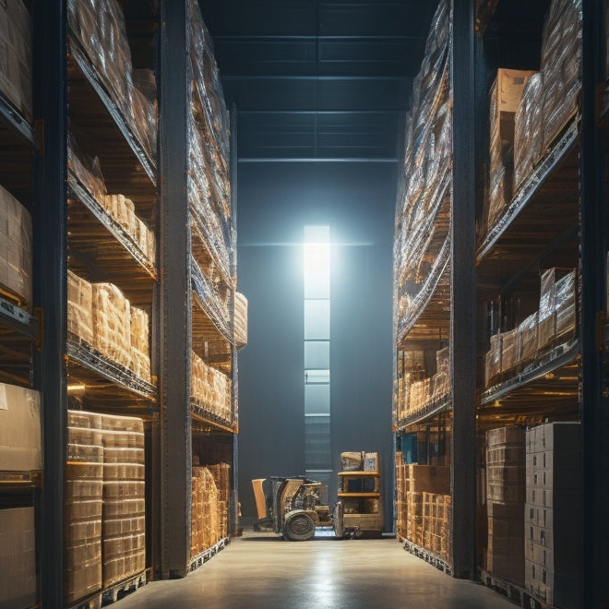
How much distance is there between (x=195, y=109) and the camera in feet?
38.2

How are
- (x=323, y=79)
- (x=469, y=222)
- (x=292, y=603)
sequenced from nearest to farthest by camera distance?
(x=292, y=603), (x=469, y=222), (x=323, y=79)

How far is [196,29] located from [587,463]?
8.26 m

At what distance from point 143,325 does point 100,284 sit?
1.73 m

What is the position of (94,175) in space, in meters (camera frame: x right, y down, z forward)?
(-1.78, -1.09, 7.52)

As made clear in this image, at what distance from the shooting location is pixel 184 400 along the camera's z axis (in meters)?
9.64

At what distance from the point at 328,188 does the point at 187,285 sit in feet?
40.8

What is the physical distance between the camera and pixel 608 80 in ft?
17.8

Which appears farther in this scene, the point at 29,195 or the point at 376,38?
the point at 376,38

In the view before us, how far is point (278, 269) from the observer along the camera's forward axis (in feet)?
72.6

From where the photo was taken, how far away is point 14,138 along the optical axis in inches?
235

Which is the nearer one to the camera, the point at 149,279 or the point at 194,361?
the point at 149,279

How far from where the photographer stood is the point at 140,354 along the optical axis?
8942 mm

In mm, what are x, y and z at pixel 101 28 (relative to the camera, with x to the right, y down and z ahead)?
(-1716, -2330, 7501)

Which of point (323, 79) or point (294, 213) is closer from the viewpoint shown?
point (323, 79)

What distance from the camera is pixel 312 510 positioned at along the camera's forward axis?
55.6 ft

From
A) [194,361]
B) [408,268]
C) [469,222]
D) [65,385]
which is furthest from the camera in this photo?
[408,268]

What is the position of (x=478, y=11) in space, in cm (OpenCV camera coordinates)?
(190, -320, 967)

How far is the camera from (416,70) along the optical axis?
1595 centimetres

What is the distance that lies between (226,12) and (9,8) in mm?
9035

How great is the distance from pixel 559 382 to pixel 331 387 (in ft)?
47.7

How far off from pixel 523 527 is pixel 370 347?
46.2 feet

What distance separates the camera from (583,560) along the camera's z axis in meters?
5.41
